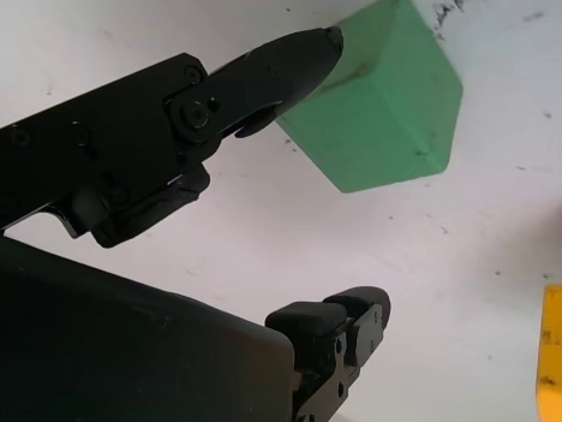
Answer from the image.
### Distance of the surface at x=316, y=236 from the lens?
33.6 cm

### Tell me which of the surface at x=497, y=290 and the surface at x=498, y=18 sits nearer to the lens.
the surface at x=498, y=18

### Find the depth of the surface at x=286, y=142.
26.2 cm

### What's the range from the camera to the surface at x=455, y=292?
33.5 cm

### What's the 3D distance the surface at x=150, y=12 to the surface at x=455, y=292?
26.3 cm

